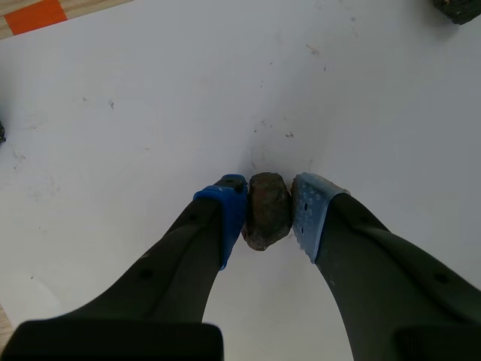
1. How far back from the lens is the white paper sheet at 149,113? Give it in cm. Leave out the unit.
11.1
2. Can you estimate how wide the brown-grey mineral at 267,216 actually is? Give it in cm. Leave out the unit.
1.9
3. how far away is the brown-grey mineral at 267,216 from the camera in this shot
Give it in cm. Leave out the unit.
11.9
